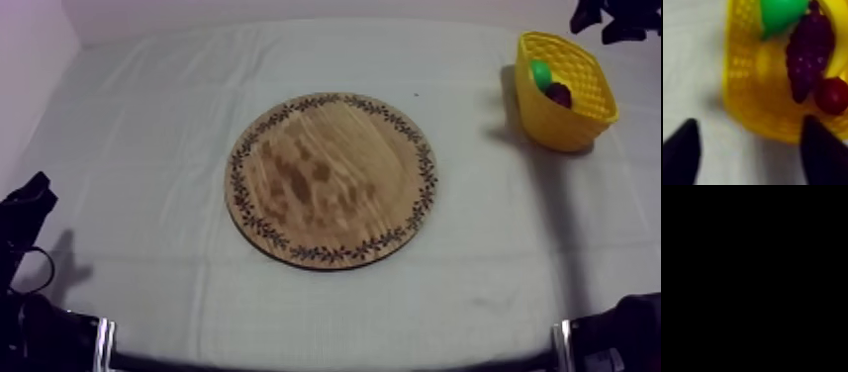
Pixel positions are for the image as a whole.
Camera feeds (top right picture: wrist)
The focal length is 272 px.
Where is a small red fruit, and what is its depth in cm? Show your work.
Position in the image: (833, 94)
Edges: (822, 110), (843, 81)
Span in the image = √((843 − 822)² + (110 − 81)²) = 36 px
True span ≈ 4.4 cm
Depth = focal length × true span / span in the image = 272 × 4.4 / 36 = 33.2 cm
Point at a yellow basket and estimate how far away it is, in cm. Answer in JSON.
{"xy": [741, 51], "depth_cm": 30.1}
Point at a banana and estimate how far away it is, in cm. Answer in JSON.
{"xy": [841, 24], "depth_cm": 33.1}
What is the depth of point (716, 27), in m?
0.371
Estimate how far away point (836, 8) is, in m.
0.331
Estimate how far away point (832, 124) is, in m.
0.299
